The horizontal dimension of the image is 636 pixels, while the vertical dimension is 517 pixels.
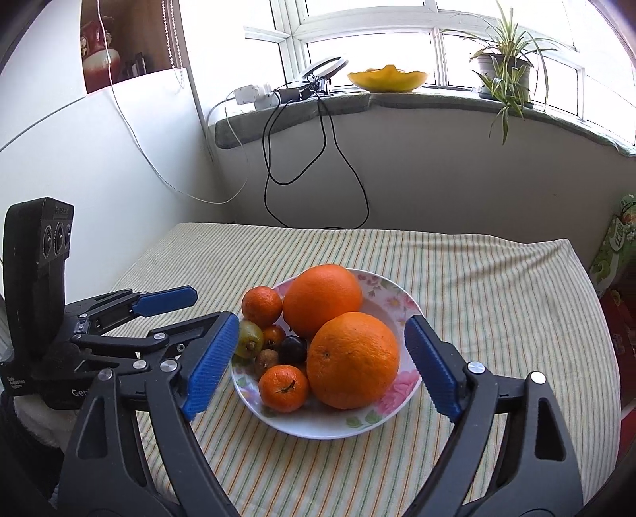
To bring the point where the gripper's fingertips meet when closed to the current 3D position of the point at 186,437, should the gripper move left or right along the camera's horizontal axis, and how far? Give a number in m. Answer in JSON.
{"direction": "left", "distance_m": 0.034}

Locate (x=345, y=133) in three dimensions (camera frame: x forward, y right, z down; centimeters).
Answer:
(47.7, 5.4, -25.0)

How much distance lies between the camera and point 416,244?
32.6 centimetres

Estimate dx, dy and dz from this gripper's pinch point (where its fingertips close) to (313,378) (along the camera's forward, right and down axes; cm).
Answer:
(2.8, -0.5, 5.3)

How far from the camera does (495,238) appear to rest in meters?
0.291

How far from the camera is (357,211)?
1.931ft

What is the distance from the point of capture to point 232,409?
18.3cm

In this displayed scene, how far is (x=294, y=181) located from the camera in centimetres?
58.7

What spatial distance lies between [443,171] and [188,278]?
533 mm

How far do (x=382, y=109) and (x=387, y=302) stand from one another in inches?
15.22

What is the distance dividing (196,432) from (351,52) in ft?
4.705

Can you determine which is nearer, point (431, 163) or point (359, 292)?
point (359, 292)

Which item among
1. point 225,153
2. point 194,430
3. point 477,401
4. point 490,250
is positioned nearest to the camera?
point 477,401

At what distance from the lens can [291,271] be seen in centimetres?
33.0

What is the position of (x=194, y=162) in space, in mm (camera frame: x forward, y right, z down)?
(579, -343, -246)

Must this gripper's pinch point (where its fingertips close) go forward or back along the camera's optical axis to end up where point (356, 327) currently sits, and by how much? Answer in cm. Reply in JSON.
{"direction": "forward", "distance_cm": 2.9}

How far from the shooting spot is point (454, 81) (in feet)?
2.778

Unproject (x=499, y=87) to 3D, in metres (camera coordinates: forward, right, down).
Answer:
(0.255, 0.302, -0.276)

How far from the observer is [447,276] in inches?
10.57

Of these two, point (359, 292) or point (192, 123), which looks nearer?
point (359, 292)

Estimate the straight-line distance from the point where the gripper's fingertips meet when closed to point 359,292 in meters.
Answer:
0.095

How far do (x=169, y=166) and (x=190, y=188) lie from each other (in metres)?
0.094

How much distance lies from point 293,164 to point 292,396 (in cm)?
51.4

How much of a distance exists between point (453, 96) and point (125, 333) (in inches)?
28.02

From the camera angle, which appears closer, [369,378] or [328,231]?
[369,378]

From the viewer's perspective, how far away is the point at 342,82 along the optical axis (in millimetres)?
916

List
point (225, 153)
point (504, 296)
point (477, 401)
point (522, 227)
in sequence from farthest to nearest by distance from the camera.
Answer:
point (225, 153) > point (522, 227) > point (504, 296) > point (477, 401)
